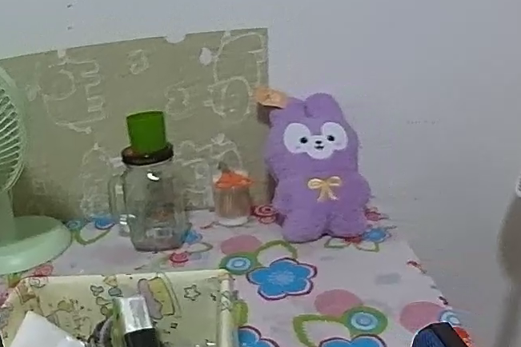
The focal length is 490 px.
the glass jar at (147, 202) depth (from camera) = 66.1 cm
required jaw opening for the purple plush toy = 12.0 cm
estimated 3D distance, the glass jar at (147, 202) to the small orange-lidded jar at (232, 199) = 12.9 cm
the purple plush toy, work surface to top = 15.6 cm
